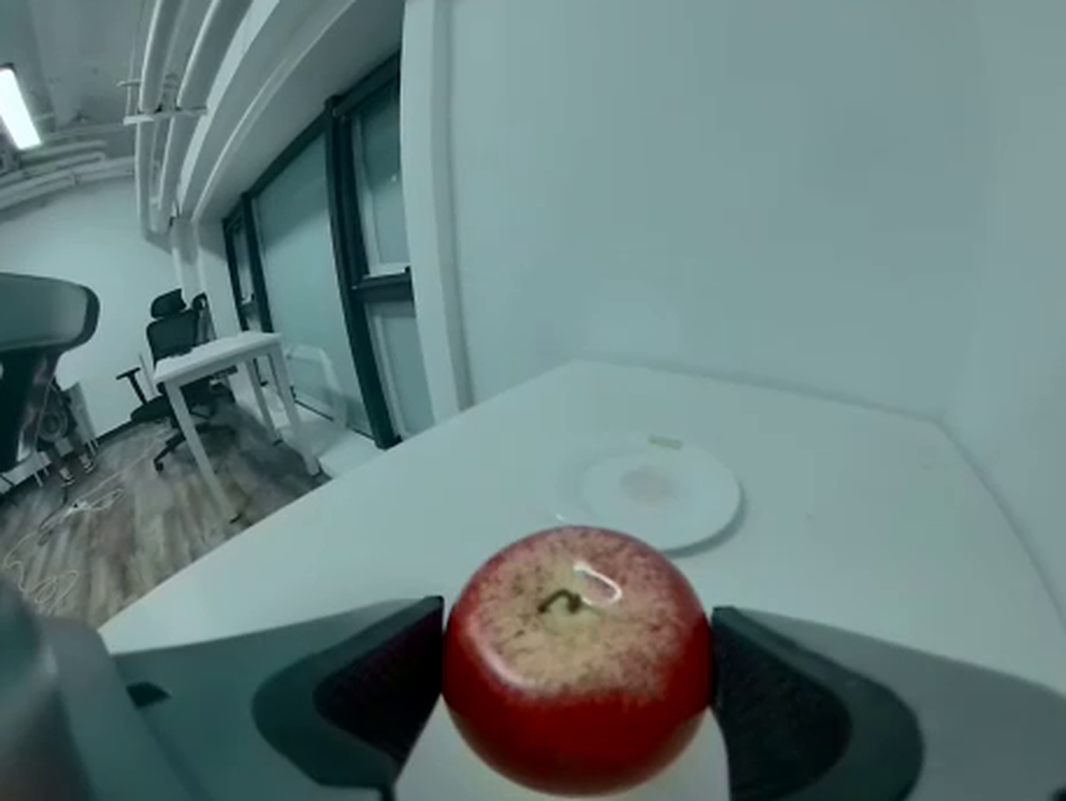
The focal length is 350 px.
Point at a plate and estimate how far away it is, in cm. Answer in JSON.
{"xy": [655, 494], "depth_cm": 27.7}
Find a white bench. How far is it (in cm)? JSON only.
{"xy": [876, 513], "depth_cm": 24.1}
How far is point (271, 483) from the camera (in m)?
1.569
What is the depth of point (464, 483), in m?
0.303
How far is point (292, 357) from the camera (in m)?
2.252
